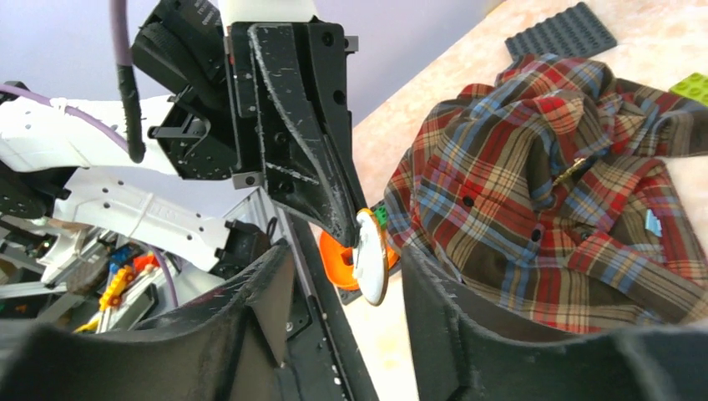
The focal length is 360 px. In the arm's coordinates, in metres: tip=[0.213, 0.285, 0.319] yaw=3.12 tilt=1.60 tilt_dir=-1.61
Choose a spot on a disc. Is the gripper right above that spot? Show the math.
Disc: pixel (371, 261)
Where the gripper would land: (368, 274)
Error right in the image ≈ 0.003 m
Error up in the image ≈ 0.005 m
Image right, in the arm's axes = (cos(yaw), sin(yaw)) = (cos(3.12), sin(3.12)) = (-1.000, 0.022)
Image up, in the arm's axes = (-sin(yaw), cos(yaw)) = (-0.022, -1.000)
Move = error right × image right + error up × image up = 0.003 × (-1.000, 0.022) + 0.005 × (-0.022, -1.000) = (-0.003, -0.005) m
Target = tip + move = (0.213, 0.285) + (-0.003, -0.005) = (0.210, 0.280) m
Distance to move = √((-0.003)² + (-0.005)²) = 0.006 m
Lined up (within 0.02 m)? 0.006 < 0.02, so yes
